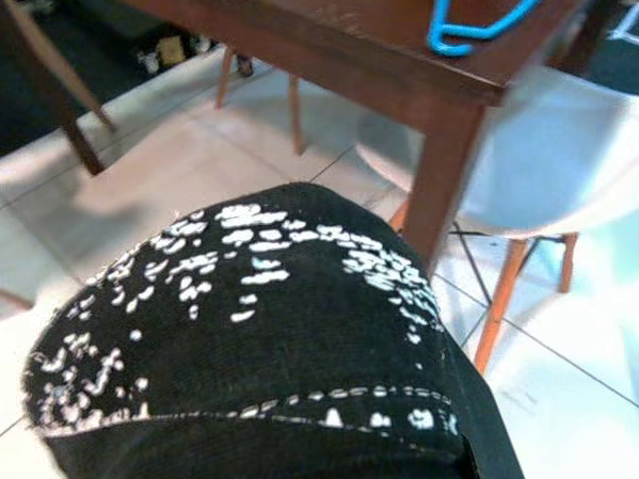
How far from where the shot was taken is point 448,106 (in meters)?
0.347

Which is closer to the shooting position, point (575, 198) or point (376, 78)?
point (376, 78)

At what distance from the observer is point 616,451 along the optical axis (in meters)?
0.835

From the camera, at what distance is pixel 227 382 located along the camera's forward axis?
2.75 inches

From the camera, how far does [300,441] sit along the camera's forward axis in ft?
0.217

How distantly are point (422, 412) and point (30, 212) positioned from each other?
1.427 m

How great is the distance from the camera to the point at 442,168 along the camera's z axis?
40.5 cm

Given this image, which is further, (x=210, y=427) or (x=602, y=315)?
(x=602, y=315)

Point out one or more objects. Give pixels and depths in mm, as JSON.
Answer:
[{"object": "cloth", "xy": [260, 340], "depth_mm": 71}]

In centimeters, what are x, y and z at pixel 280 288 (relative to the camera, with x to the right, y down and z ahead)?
(-0.7, 0.8, 7.4)

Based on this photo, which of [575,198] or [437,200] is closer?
[437,200]

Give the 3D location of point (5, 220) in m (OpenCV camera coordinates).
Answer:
(-0.868, -0.053, 1.207)

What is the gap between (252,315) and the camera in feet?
0.238

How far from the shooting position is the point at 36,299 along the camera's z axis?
104.4 cm

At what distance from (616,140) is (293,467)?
2.650ft

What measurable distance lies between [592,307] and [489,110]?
89.5 cm

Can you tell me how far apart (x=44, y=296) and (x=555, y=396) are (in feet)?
3.856

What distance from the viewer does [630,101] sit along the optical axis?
75.2 cm
